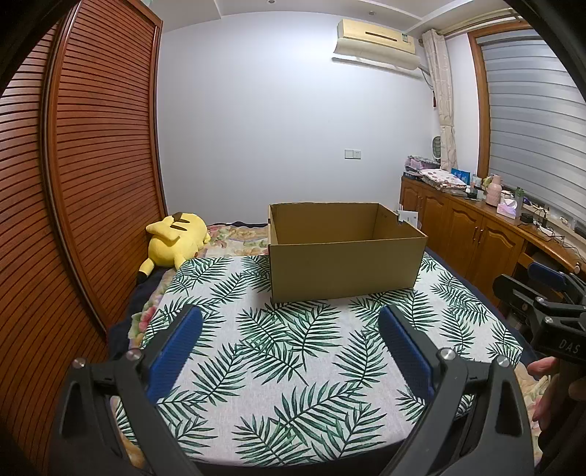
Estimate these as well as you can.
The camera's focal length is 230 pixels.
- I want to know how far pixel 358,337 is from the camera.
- 33.1 centimetres
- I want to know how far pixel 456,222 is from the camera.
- 140.2 centimetres
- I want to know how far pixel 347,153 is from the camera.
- 202.4 centimetres
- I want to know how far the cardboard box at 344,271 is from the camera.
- 39.4 centimetres
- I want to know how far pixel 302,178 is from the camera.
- 209.4 centimetres
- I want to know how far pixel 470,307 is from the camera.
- 35.4 centimetres
